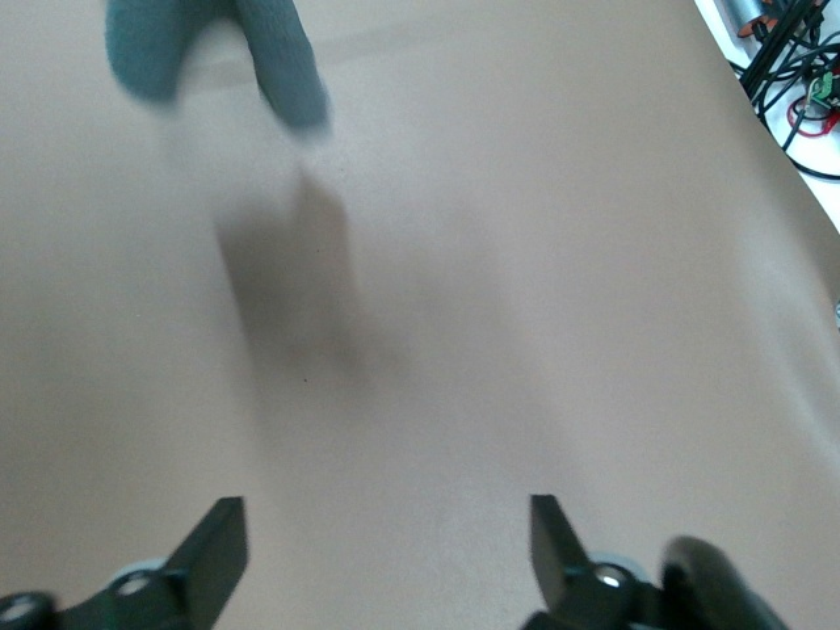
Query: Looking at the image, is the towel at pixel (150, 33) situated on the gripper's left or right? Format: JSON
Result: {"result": "left"}
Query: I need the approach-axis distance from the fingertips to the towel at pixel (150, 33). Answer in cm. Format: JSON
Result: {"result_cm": 11.4}
